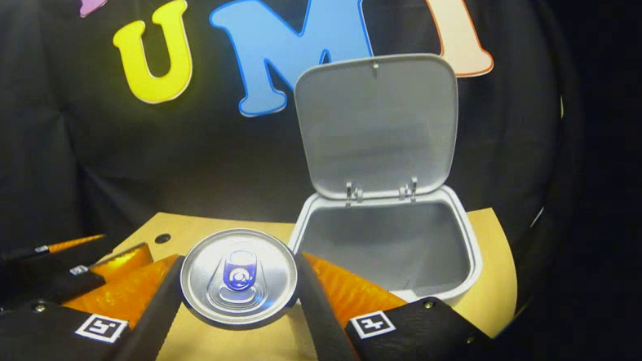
Taking the surface at (352, 77) as the reference, the surface at (436, 147) is farther away by 2 inches.
The Euclidean distance from the surface at (436, 147) to the blue pop can located at (239, 276) measures 11 inches.
The range offset of the surface at (192, 213) beyond the blue pop can located at (239, 276) is 24 inches.
From the surface at (192, 213) to the surface at (403, 235) it is 25 inches.
